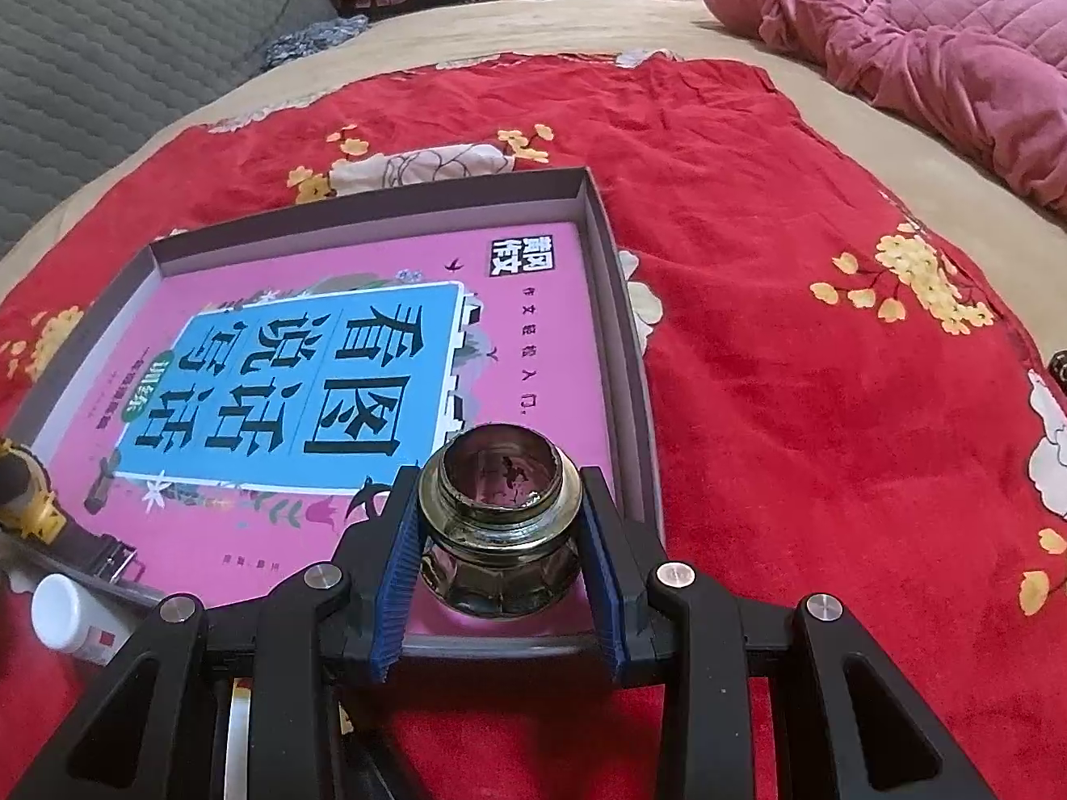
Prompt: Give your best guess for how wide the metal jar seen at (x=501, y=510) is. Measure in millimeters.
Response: It measures about 30 millimeters.

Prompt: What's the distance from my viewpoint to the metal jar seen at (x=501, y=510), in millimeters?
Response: It's 95 millimeters away.

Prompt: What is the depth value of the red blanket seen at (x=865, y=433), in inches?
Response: The depth is 6.0 inches.

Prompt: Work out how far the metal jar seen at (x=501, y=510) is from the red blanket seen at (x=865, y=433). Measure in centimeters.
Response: That's roughly 14.9 centimeters.

